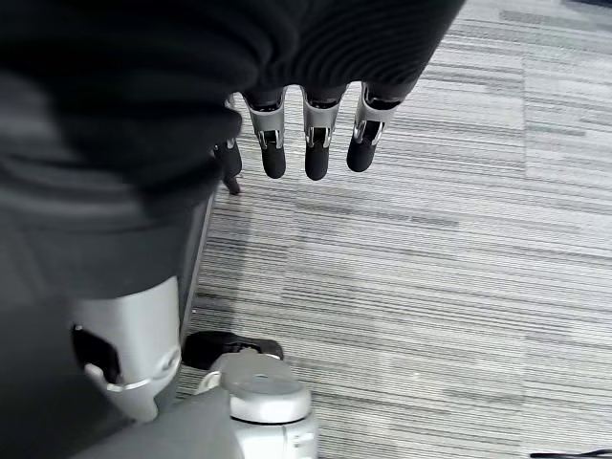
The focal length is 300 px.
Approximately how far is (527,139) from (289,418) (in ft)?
2.293

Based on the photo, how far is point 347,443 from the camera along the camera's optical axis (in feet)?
1.718

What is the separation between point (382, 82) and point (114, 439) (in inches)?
7.35

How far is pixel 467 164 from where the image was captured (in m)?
0.606

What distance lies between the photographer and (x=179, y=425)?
167 mm

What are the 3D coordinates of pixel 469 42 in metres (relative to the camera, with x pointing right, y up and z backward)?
(0.385, 0.436, -0.659)

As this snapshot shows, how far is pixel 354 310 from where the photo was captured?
56.3 cm

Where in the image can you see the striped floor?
(459, 287)

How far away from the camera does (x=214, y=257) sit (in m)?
0.594

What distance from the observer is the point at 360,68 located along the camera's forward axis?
0.274 feet

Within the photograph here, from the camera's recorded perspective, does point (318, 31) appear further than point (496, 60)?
No

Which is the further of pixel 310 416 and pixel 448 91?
pixel 448 91

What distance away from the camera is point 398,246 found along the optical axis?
58.1 cm

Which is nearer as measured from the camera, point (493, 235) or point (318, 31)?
point (318, 31)

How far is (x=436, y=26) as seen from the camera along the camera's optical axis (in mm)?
74

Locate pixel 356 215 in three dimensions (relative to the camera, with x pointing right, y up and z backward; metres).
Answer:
(0.128, 0.056, -0.596)

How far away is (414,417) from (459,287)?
0.243 m

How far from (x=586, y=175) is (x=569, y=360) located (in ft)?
1.168
